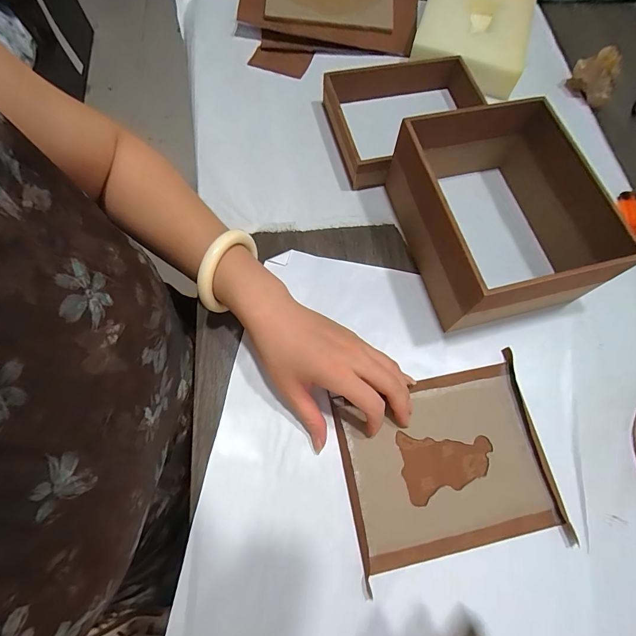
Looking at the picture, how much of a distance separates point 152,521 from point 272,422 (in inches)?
4.85

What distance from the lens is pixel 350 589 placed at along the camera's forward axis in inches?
11.19

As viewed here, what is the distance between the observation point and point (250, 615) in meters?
0.277

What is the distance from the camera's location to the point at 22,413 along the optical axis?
0.533 feet

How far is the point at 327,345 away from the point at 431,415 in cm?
13.6

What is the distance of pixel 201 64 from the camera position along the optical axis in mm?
586

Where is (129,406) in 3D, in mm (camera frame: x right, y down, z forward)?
(-115, 55, 217)

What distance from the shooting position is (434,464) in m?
0.318

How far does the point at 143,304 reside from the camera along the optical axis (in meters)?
0.232

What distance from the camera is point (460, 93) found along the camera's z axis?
19.32 inches

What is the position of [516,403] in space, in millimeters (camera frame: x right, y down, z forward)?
(200, 87, 340)

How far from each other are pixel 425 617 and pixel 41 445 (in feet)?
0.996

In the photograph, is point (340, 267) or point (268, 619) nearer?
point (268, 619)

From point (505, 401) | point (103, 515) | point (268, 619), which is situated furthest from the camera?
point (505, 401)

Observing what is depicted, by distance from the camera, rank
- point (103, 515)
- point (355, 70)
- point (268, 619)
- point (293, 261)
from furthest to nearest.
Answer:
point (355, 70) > point (293, 261) > point (268, 619) > point (103, 515)

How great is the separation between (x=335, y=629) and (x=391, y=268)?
34.0 centimetres

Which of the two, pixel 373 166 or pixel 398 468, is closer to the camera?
pixel 398 468

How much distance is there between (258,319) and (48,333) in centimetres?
15.0

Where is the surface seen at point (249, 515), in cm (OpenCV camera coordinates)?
(-5.9, 17.4, 30.3)

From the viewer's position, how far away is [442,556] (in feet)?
0.947

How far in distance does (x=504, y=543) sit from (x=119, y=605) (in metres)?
0.417

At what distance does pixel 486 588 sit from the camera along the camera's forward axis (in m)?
0.277

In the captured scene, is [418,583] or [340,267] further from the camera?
[340,267]
